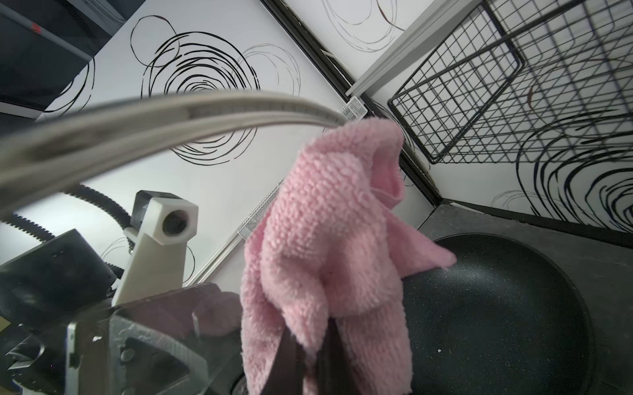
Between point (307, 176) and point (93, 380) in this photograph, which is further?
point (93, 380)

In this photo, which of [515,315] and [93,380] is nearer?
[93,380]

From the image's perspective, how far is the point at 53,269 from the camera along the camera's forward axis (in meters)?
0.185

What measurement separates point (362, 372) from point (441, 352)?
17.50 inches

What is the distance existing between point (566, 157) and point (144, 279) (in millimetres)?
574

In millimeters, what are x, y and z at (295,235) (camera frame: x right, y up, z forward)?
(-4, -11, 67)

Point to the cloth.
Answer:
(328, 245)

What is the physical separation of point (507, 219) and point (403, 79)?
0.366 meters

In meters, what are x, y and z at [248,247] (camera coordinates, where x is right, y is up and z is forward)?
(-0.023, -0.017, 0.081)

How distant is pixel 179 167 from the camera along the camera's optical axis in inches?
24.39

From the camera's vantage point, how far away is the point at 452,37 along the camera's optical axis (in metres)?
0.327

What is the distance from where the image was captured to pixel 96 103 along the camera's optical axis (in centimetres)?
57.1

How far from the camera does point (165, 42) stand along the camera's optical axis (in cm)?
58.2

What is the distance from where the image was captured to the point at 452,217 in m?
0.602

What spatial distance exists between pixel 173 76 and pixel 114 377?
660 millimetres

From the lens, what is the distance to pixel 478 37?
29.7 centimetres

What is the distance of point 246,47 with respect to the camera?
608 mm
